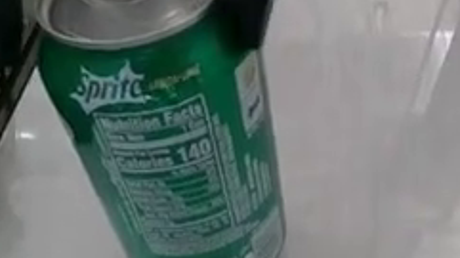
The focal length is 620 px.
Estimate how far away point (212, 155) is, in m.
0.179
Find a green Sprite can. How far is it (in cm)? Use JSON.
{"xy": [170, 119], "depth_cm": 16.5}
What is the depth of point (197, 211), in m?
0.193
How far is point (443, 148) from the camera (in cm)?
27.7
